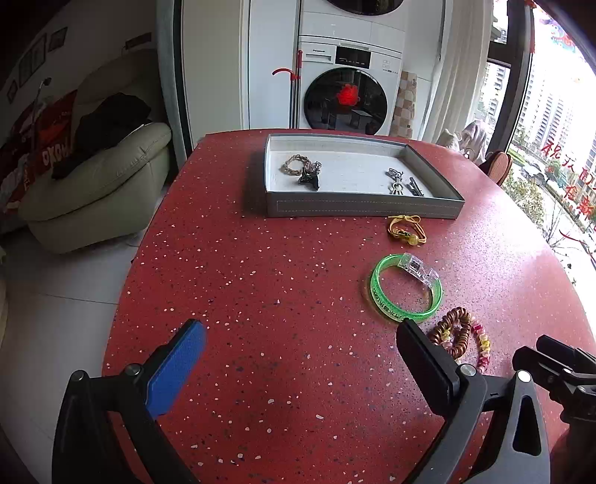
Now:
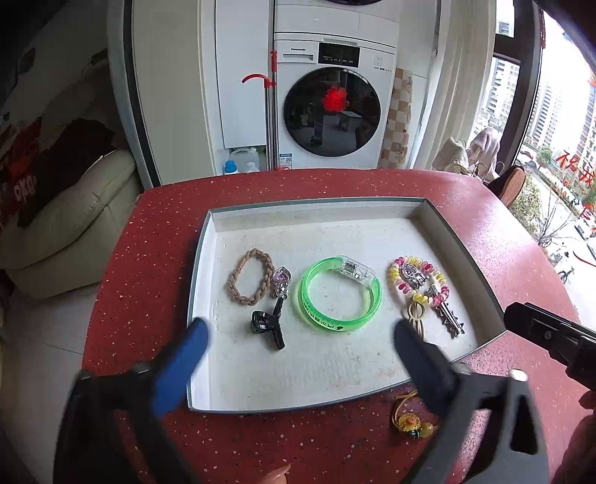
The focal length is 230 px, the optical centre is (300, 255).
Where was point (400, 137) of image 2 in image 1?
[404, 132]
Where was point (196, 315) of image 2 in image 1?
[268, 169]
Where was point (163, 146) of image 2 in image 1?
[201, 121]
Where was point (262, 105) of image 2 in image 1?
[285, 97]
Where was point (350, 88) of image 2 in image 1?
[362, 87]
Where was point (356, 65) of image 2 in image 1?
[367, 67]
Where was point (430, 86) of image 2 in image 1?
[433, 88]
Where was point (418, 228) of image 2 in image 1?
[403, 162]
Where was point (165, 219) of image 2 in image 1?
[228, 147]
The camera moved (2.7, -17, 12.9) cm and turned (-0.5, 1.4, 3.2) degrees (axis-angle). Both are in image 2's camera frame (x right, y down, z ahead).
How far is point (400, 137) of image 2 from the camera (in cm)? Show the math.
In image 1: (404, 132)
Lens distortion: too large to triangulate
Estimated depth ≈ 114.1 cm
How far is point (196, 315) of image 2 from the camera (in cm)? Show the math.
In image 1: (268, 169)
Lens distortion: too large to triangulate
Estimated depth ≈ 17.4 cm
